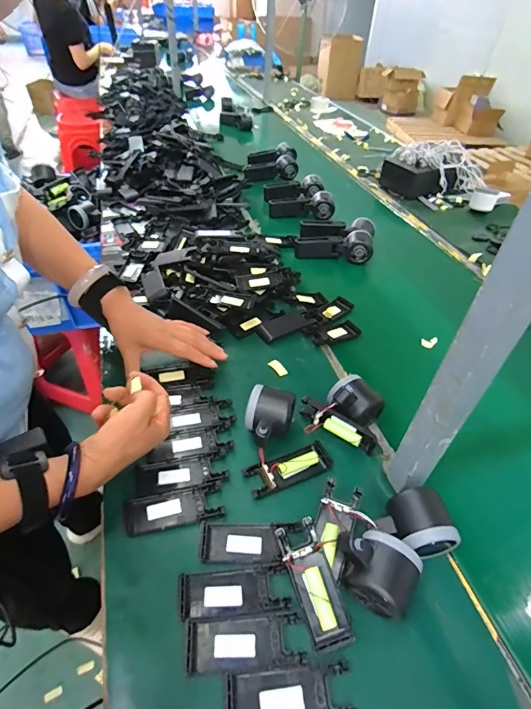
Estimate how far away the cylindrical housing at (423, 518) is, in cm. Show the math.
Edges: (405, 490), (439, 555)
Real span ~ 7.5 cm
Span in pixels = sqrt((439 - 405)**2 + (555 - 490)**2) = 73 px
Focal length ~ 390 px
Distance from the camera = focal length * real span / span in pixels = 390 * 7.5 / 73 = 40.1 cm
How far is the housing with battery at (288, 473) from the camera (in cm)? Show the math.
Edges: (252, 494), (332, 460)
Real span ~ 10.1 cm
Span in pixels = sqrt((332 - 252)**2 + (494 - 460)**2) = 87 px
Distance from the camera = focal length * real span / span in pixels = 390 * 10.1 / 87 = 45.3 cm
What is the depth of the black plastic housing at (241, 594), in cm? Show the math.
Edges: (179, 606), (291, 599)
Real span ~ 10.5 cm
Span in pixels = sqrt((291 - 179)**2 + (606 - 599)**2) = 112 px
Distance from the camera = focal length * real span / span in pixels = 390 * 10.5 / 112 = 36.6 cm
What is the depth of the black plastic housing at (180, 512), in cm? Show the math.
Edges: (124, 529), (224, 508)
Real span ~ 10.9 cm
Span in pixels = sqrt((224 - 124)**2 + (529 - 508)**2) = 102 px
Distance from the camera = focal length * real span / span in pixels = 390 * 10.9 / 102 = 41.7 cm
